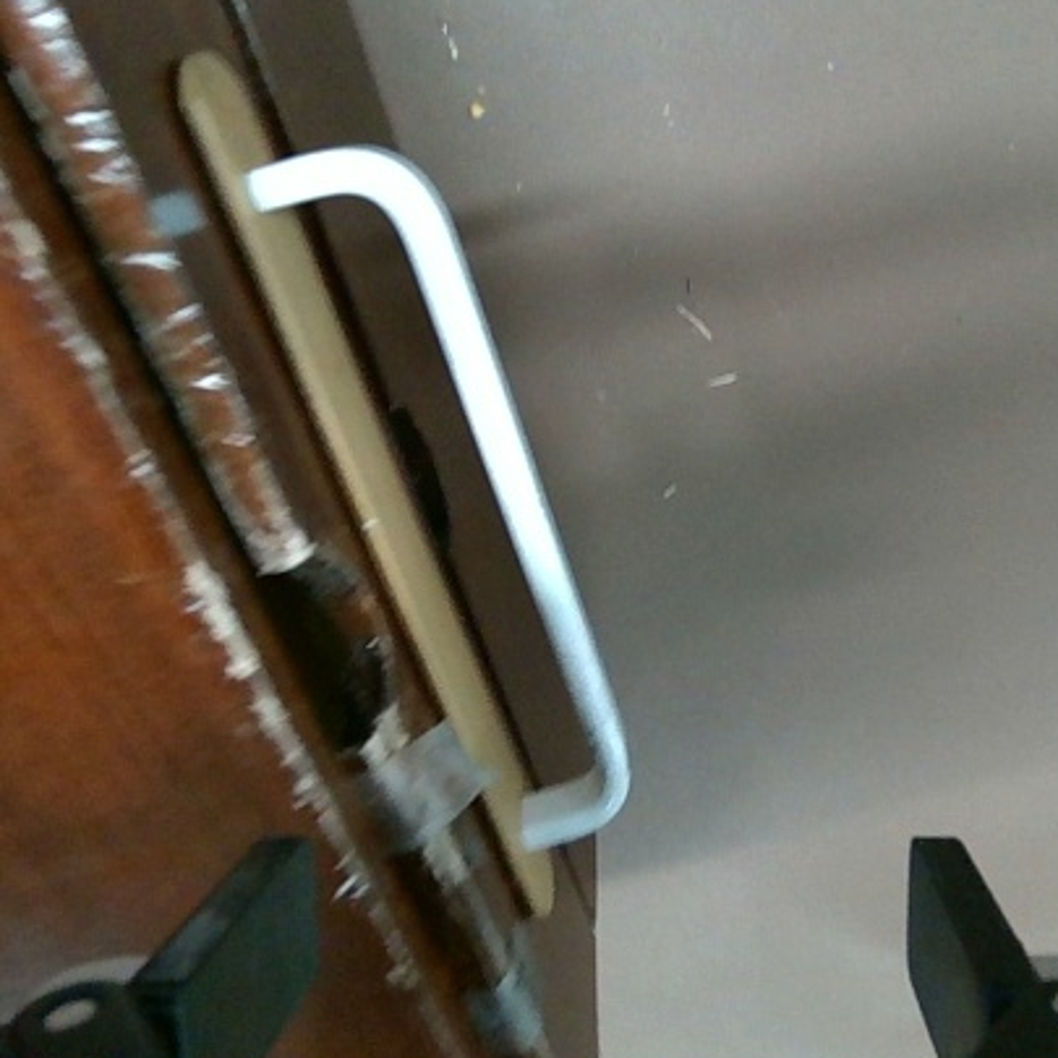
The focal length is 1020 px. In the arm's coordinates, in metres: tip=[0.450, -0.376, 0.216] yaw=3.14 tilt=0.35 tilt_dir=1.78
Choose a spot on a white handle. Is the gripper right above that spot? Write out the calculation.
White handle: pixel (560, 813)
Spot straight below the gripper: (597, 392)
Offset right in the picture ≈ -0.013 m
Offset up in the picture ≈ -0.048 m
Picture right, in the arm's axes = (cos(yaw), sin(yaw)) = (cos(3.14), sin(3.14)) = (-1.000, 0.002)
Picture up, in the arm's axes = (-sin(yaw), cos(yaw)) = (-0.002, -1.000)
Move = offset right × picture right + offset up × picture up = -0.013 × (-1.000, 0.002) + (-0.048) × (-0.002, -1.000) = (0.013, 0.048) m
Goal = tip + move = (0.450, -0.376) + (0.013, 0.048) = (0.463, -0.328) m
Distance to move = √(0.013² + 0.048²) = 0.050 m
Lined up (within 0.02 m)? 0.050 ≥ 0.02, so no
